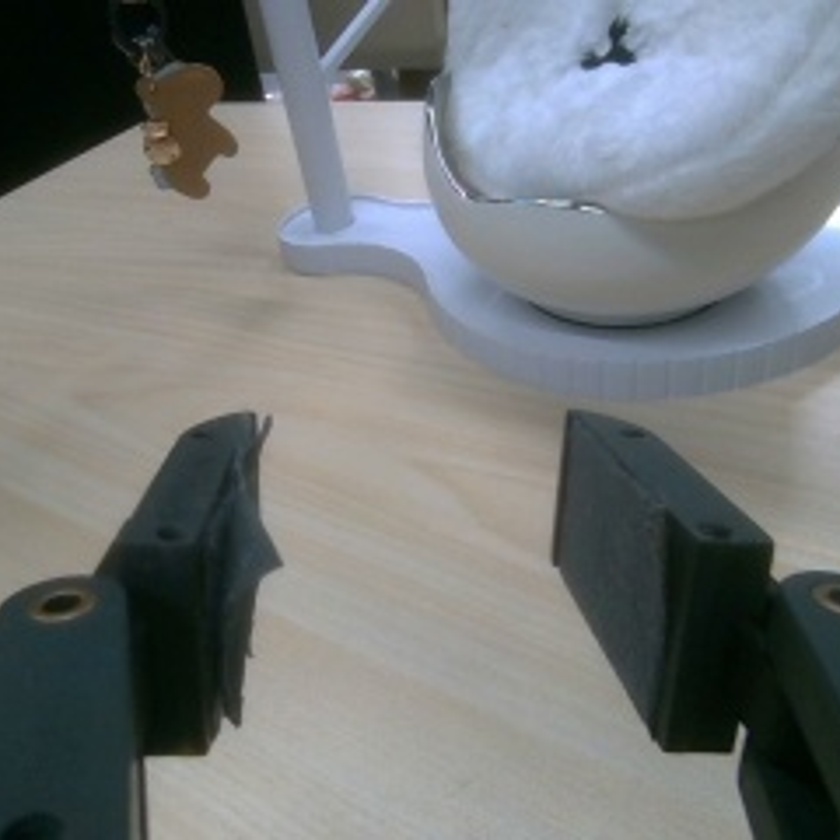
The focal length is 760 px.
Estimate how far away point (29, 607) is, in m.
0.07
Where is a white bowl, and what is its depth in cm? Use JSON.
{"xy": [603, 267], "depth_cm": 22.1}
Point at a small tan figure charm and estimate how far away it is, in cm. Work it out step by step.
Position in the image: (187, 138)
Edge pixels: (146, 140), (218, 123)
Apparent size = sqrt((218 - 146)^2 + (140 - 123)^2) = 74 px
Actual size: about 3.0 cm
Distance from the camera = focal length * actual size / apparent size = 760 * 3.0 / 74 = 30.8 cm
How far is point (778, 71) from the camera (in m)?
0.17
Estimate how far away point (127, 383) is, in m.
0.33
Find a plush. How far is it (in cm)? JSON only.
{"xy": [645, 106], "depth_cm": 19.0}
